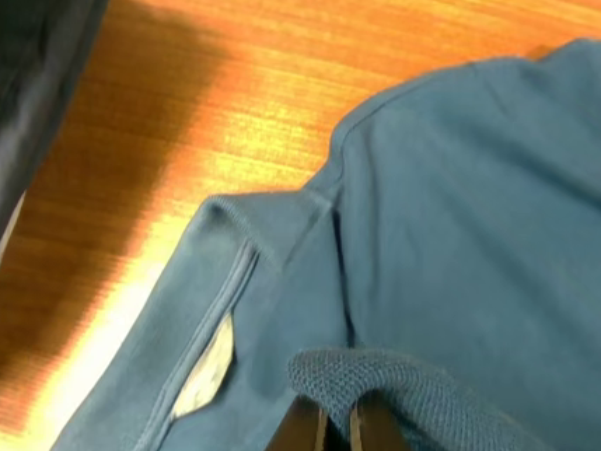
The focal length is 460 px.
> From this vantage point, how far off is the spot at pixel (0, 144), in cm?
18.4
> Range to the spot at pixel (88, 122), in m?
0.264
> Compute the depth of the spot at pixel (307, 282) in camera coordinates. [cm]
21.7
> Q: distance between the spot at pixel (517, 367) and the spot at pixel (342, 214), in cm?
11.6
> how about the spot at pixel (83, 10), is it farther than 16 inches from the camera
no
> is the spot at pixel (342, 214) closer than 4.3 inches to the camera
no
